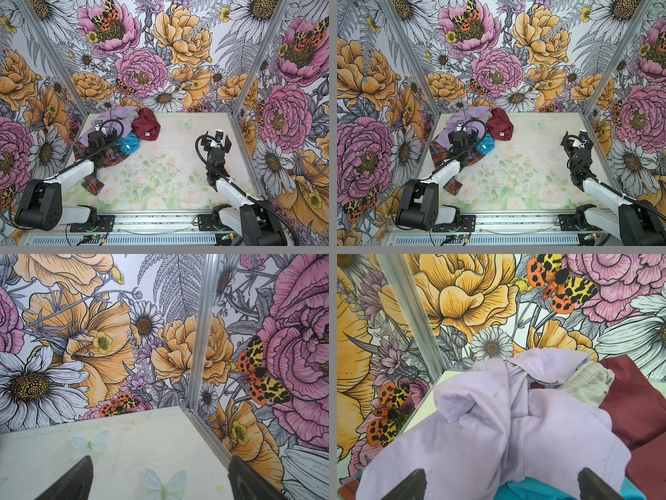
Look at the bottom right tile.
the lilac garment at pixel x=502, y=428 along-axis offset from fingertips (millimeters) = 73
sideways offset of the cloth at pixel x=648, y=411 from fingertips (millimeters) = right: 208
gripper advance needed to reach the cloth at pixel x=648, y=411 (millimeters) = 121
